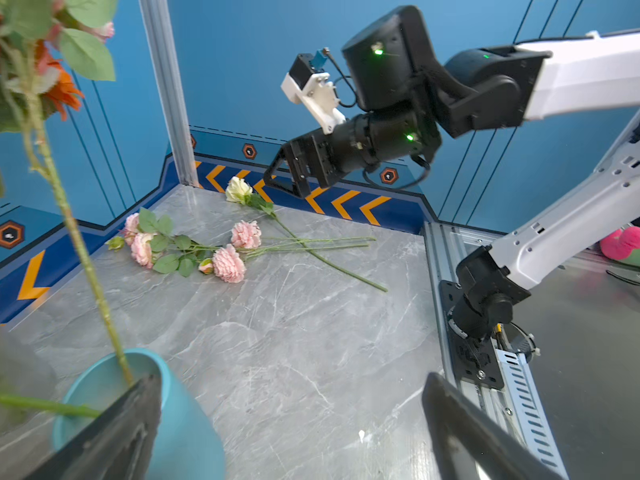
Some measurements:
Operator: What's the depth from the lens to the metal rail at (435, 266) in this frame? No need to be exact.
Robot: 64 cm
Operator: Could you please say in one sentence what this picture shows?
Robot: It shows a robotic workspace with a black and white arm, some flowers on a grey marbled surface and a light blue container.
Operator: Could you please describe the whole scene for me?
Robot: A robot arm with a dark gripper reaches over a grey marble-patterned surface where pink and pale yellow flowers with green stems are lying. A light blue container with stems in it stands at the lower left, with more flowers and leaves above it. Blue panels with orange chevrons and hexagon designs form the backdrop.
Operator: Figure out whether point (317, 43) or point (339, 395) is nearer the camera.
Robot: point (339, 395)
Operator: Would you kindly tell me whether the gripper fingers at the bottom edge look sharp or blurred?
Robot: They look blurred.
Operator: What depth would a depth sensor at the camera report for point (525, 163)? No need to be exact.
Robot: 65 cm
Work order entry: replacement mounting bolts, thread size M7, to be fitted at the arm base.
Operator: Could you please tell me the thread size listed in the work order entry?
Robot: M7
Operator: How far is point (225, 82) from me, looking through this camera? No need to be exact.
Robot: 66 cm
